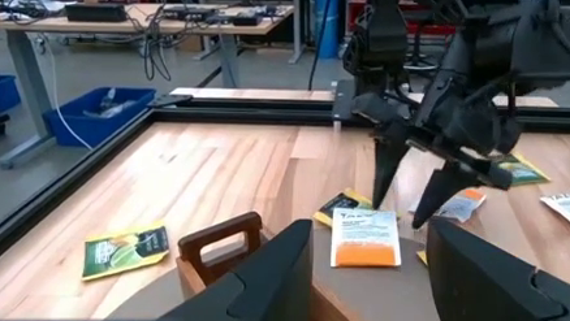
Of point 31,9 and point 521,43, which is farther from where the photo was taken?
point 31,9

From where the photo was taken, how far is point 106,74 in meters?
3.533

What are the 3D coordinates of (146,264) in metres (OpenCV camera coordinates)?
(-0.128, 0.098, 0.409)

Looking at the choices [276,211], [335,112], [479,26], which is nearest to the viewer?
[479,26]

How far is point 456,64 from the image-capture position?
39.0 centimetres

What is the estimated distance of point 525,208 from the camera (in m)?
0.453

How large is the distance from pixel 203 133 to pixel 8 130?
276.4cm

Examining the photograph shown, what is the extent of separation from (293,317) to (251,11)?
2112 mm

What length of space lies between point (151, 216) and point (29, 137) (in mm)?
2748

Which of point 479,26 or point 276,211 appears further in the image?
point 276,211

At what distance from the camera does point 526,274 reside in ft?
0.221

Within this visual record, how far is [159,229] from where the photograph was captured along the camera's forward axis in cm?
45.6

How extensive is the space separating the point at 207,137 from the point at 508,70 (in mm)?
458

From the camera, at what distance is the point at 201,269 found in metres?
0.346

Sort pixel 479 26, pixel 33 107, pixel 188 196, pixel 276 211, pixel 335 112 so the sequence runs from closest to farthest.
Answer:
pixel 479 26 → pixel 276 211 → pixel 188 196 → pixel 335 112 → pixel 33 107

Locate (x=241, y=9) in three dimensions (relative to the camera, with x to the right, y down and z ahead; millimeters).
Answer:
(-204, -733, 2095)

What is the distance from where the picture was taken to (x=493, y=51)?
13.56 inches

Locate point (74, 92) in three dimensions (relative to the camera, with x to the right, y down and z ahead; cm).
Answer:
(-146.6, -47.5, 315.8)

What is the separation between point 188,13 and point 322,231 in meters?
1.849

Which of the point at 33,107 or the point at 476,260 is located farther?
the point at 33,107

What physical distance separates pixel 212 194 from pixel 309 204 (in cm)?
11.9

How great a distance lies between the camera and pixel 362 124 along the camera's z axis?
0.677 meters

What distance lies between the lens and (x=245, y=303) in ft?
0.213
